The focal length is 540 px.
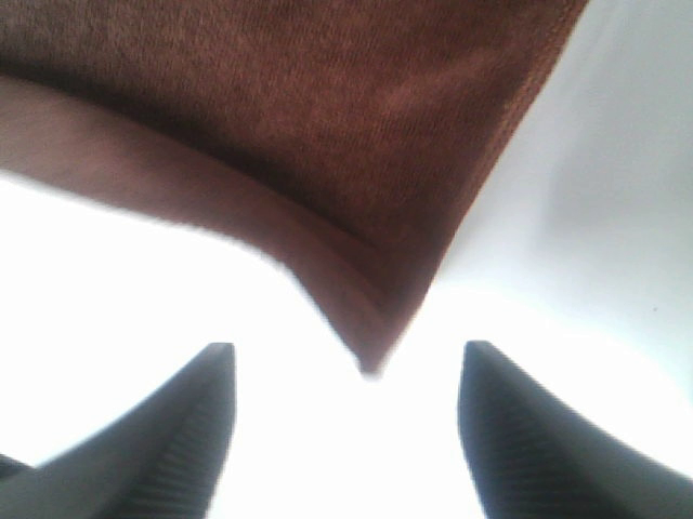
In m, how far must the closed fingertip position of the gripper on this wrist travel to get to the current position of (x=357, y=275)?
0.071

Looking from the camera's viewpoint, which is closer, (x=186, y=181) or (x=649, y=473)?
(x=649, y=473)

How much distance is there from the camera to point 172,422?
0.083m

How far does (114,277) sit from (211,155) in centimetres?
6.5

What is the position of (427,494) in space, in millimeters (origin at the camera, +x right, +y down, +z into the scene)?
(34, 106, 228)

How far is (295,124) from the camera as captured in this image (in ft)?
0.560

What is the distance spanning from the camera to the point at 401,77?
0.530 feet

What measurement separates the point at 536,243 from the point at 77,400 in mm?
195

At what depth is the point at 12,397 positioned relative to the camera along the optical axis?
235mm

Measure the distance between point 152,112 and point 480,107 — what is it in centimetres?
10.3

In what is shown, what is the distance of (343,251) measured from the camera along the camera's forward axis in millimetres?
186

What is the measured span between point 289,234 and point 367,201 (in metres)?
0.029

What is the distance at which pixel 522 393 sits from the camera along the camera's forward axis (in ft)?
0.307

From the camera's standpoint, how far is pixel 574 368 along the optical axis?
19.6cm

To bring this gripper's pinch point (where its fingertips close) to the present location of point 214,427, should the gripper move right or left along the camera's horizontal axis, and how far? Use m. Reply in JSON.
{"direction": "left", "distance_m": 0.025}

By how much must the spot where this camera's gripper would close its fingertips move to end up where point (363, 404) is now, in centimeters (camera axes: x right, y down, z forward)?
(0.6, 3.4, 9.4)

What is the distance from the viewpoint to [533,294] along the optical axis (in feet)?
0.611

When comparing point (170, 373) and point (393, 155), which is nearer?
point (393, 155)

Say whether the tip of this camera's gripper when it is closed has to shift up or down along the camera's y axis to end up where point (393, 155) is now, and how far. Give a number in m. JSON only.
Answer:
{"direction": "up", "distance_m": 0.058}

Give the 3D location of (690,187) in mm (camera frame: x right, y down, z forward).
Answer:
(104, -16, 166)

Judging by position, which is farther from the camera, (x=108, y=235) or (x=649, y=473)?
(x=108, y=235)

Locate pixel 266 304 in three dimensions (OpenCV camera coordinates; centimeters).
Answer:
(-3.0, 2.4, 20.1)

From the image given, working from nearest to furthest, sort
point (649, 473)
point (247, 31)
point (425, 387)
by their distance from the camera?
point (649, 473), point (247, 31), point (425, 387)

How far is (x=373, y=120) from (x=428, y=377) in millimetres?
99

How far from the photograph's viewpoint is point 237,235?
0.612 ft

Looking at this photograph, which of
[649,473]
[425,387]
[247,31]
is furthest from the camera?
[425,387]
